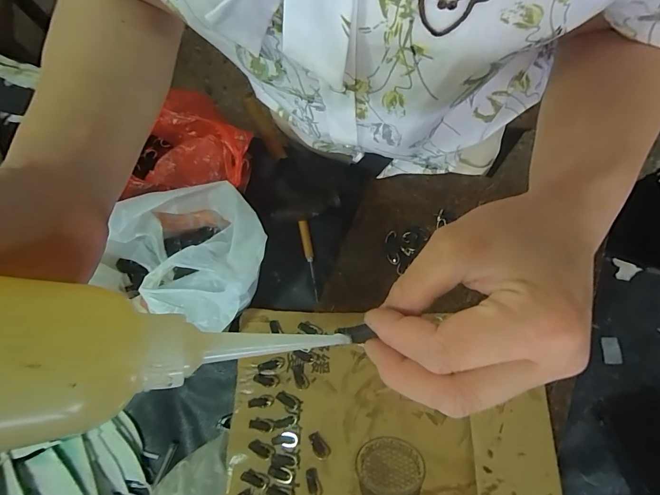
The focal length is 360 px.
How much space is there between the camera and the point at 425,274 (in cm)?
16.5

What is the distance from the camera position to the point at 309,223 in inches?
19.59

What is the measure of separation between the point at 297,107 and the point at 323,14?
0.351 ft

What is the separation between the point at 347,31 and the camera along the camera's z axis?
184mm

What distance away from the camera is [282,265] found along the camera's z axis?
49.5cm

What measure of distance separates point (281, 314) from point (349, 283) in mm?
94

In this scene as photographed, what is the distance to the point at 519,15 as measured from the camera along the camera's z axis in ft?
0.56

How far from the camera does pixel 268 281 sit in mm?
483

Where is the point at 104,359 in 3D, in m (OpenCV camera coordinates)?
(-0.085, 0.042, 0.136)

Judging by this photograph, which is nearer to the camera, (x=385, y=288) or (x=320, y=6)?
(x=320, y=6)

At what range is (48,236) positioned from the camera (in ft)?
0.56

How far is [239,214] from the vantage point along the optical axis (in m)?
0.43

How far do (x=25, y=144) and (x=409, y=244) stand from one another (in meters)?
0.37

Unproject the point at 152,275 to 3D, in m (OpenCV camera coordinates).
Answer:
(-0.201, 0.032, 0.410)

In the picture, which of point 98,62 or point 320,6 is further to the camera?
point 98,62

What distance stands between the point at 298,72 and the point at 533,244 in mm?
179

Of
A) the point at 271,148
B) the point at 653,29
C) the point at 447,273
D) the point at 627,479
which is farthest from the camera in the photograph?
the point at 271,148

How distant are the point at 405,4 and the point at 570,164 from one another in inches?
4.38

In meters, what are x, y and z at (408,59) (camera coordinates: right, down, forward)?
(0.044, -0.105, 0.201)

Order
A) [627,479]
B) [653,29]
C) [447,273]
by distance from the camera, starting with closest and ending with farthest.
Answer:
[447,273] → [653,29] → [627,479]

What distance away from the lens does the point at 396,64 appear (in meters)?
0.21

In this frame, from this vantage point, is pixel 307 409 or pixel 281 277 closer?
pixel 307 409

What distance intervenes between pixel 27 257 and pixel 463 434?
0.41m
